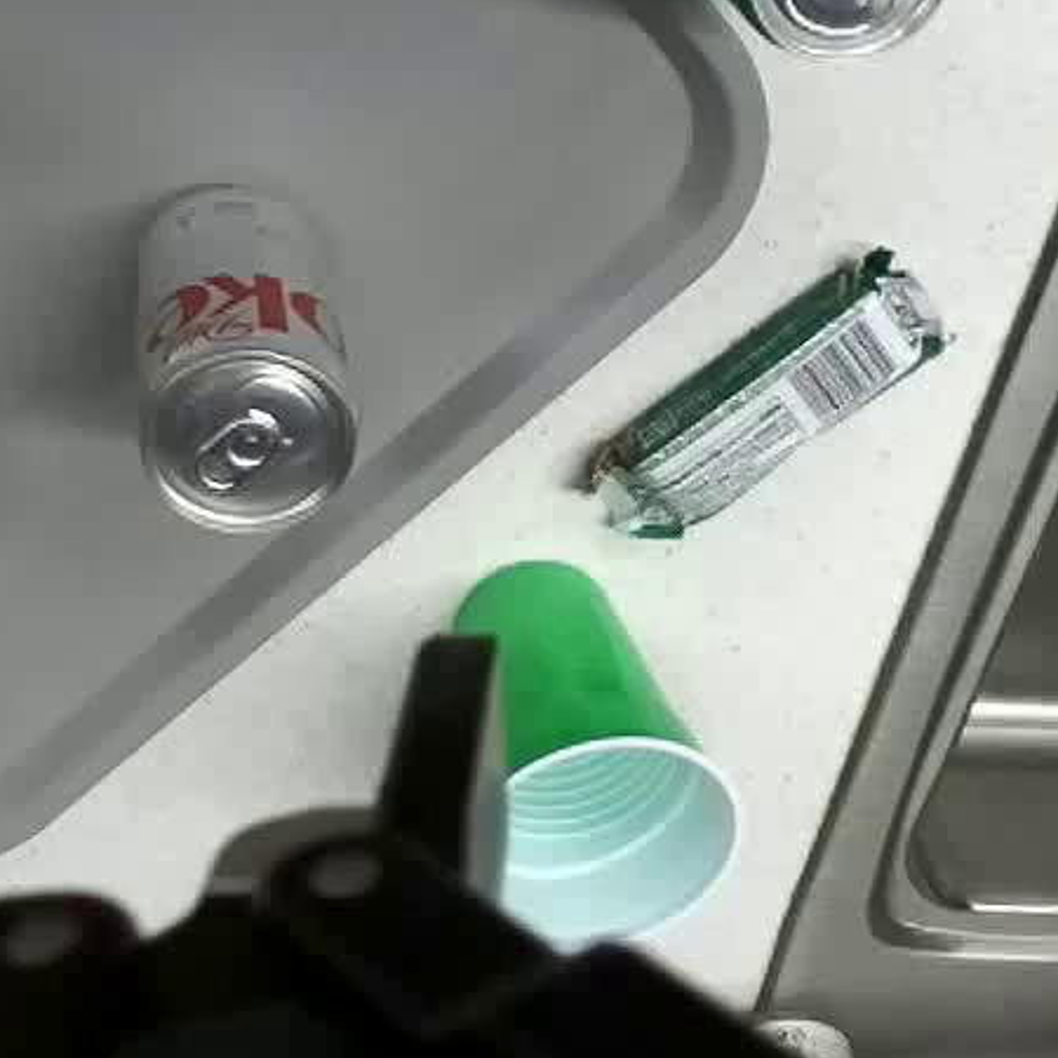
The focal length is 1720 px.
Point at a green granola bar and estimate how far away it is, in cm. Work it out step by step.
Pixel: (852, 337)
Edge pixels: (607, 511), (921, 287)
Apparent span = √((921 − 607)² + (511 − 287)²) = 386 px
True span ≈ 13.2 cm
Depth = focal length × true span / apparent span = 1720 × 13.2 / 386 = 58.8 cm
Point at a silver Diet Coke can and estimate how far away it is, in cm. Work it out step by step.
Pixel: (236, 259)
Edge pixels: (139, 361), (344, 354)
Apparent span = √((344 − 139)² + (361 − 354)²) = 205 px
True span ≈ 5.1 cm
Depth = focal length × true span / apparent span = 1720 × 5.1 / 205 = 42.8 cm
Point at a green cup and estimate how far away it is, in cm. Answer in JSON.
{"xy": [621, 795], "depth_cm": 58.3}
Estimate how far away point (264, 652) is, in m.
0.61
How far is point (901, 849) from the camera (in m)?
0.74
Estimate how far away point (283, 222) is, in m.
0.50
